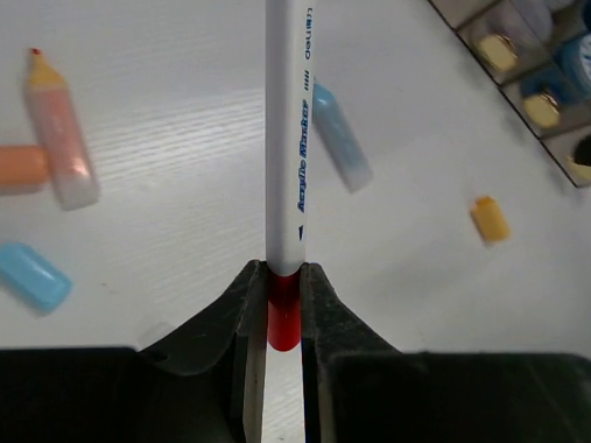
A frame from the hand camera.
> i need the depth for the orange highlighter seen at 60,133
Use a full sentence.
The depth of the orange highlighter seen at 60,133 is 285 mm.
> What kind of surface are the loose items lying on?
They are lying on a plain, pale, flat surface.
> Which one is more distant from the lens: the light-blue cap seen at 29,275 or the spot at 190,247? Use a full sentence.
Between the light-blue cap seen at 29,275 and the spot at 190,247, the greater distance from the camera belongs to the spot at 190,247.
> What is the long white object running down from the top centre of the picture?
An acrylic marker
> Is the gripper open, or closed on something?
Closed on something
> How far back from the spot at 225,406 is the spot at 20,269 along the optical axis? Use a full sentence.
The extra depth of the spot at 20,269 over the spot at 225,406 is 189 mm.
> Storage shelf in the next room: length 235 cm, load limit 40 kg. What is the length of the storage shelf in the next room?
The storage shelf is 235 cm long.
